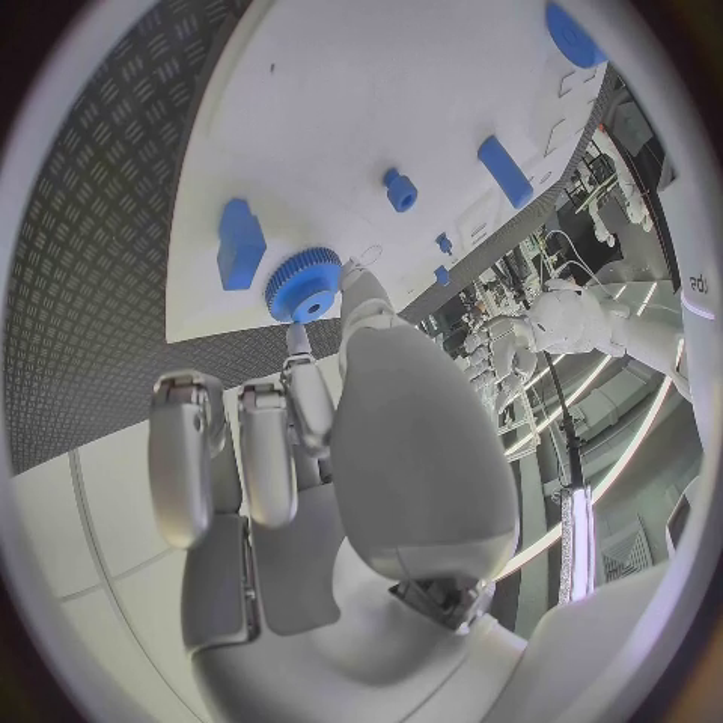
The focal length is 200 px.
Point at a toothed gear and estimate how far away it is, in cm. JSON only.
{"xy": [308, 285], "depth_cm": 12.1}
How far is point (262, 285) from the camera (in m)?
0.124
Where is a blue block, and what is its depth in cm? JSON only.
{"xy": [241, 243], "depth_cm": 5.9}
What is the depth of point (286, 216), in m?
0.088
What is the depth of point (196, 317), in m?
0.110
